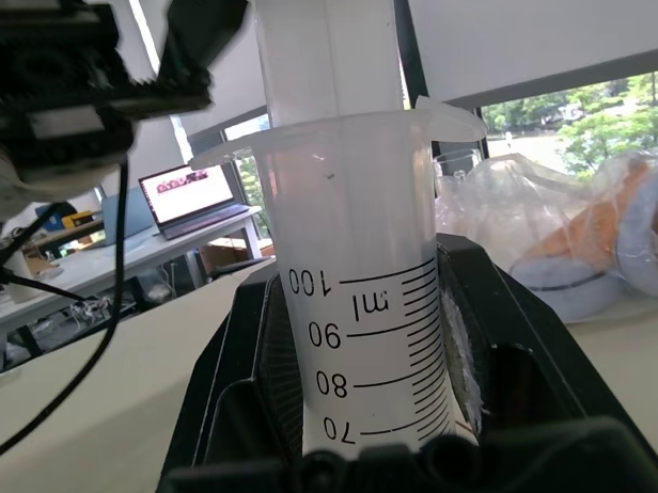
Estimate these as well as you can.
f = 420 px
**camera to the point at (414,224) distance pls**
Somewhere near 7.4 cm.

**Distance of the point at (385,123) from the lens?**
6.9 cm from the camera.

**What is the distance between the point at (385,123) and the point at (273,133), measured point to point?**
Just about 1.9 cm.

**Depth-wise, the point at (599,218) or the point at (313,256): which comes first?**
The nearer one is the point at (313,256).

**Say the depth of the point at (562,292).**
Close to 32.7 cm.

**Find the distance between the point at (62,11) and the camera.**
Looks like 12.3 cm.

